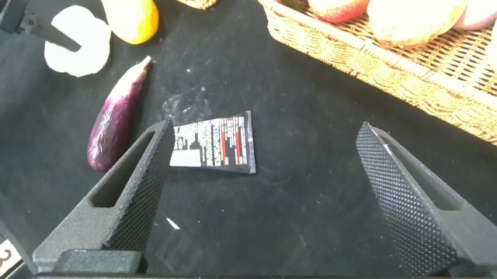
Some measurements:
Q1. I need the length of the purple eggplant at pixel <111, 131>. Tell me briefly.
A1. 144 mm.

